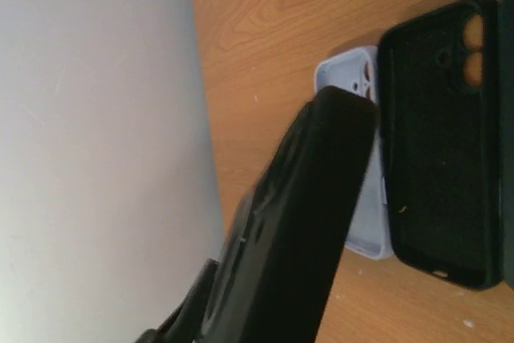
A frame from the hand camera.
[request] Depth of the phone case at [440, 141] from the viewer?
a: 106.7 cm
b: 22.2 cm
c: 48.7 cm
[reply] b
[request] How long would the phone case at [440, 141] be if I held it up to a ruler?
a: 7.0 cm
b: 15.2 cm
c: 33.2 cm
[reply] b
